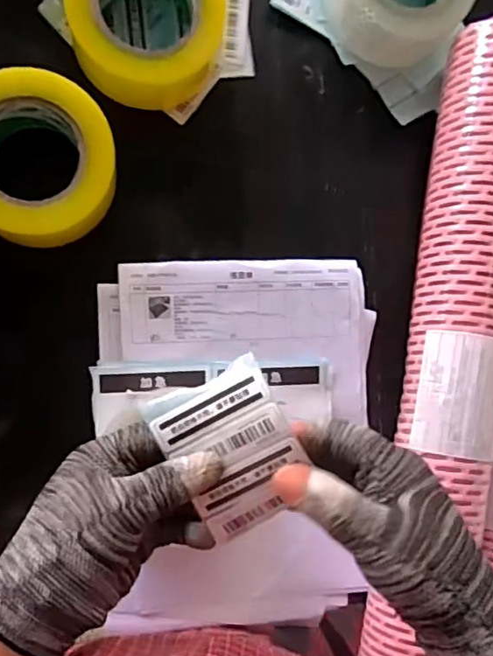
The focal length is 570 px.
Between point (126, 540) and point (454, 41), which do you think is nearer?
point (126, 540)

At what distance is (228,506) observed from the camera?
321 millimetres

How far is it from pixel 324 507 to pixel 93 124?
0.339 m

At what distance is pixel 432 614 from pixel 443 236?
0.320 metres

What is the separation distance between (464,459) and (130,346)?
289mm

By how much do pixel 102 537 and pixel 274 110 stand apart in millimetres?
406

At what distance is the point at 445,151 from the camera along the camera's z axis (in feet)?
1.698

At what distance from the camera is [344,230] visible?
20.86 inches

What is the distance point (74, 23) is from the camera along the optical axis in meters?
0.465

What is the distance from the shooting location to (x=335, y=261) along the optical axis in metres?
0.520

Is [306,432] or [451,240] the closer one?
[306,432]

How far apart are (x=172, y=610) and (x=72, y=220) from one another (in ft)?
1.115

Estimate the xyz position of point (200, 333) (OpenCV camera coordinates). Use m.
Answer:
(-0.040, 0.006, 0.497)

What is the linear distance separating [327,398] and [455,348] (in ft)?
0.383

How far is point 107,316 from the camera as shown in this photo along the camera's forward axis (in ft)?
1.593

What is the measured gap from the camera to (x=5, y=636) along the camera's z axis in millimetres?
257

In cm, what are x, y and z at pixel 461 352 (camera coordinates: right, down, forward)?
(17.3, 2.0, 46.3)

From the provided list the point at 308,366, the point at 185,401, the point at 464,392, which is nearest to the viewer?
the point at 185,401

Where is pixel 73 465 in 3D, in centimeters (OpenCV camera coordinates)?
(-9.3, 7.5, 30.2)

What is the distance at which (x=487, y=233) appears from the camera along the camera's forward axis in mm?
475

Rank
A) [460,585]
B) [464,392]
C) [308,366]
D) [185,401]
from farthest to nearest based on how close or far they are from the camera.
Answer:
[308,366] → [464,392] → [185,401] → [460,585]

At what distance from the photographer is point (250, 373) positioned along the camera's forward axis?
12.39 inches

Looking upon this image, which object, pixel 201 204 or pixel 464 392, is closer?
pixel 464 392
